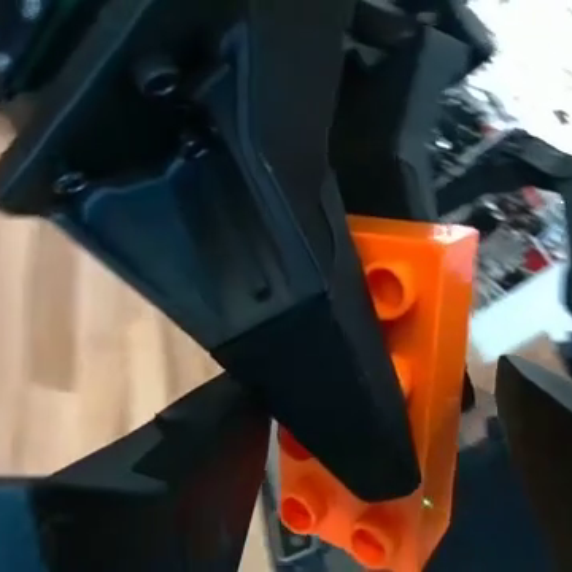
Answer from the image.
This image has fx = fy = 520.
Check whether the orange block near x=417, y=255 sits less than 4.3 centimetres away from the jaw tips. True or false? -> True.
